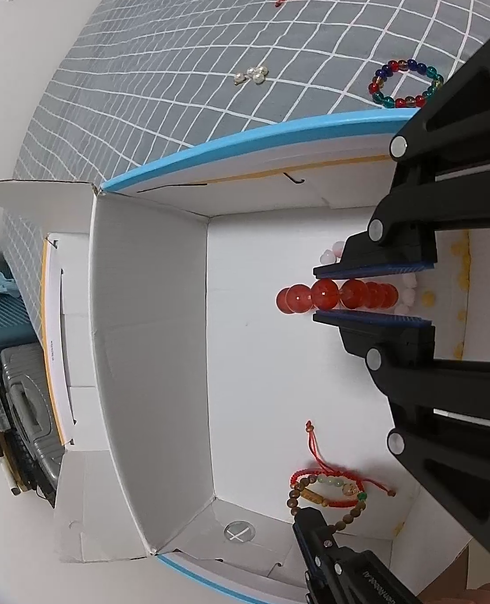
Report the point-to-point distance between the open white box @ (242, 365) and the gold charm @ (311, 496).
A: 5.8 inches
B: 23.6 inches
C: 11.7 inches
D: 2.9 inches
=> A
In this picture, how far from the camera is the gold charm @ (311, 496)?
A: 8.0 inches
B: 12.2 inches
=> A
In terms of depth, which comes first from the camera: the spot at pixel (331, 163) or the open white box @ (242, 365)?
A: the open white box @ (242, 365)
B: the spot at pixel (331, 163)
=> B
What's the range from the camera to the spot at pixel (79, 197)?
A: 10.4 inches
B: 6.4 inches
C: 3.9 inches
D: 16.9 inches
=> B
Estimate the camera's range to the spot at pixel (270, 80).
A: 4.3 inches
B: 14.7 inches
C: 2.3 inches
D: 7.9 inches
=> D
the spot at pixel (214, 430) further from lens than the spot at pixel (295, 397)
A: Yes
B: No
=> A
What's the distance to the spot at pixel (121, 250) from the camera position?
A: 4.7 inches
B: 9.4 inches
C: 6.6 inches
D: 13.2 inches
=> C
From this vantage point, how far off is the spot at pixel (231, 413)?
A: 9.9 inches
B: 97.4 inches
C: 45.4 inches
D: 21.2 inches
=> A
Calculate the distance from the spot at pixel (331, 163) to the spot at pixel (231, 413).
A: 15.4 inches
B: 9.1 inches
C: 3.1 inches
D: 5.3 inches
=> B
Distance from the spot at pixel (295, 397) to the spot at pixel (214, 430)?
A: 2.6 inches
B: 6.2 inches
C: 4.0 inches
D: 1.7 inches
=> C
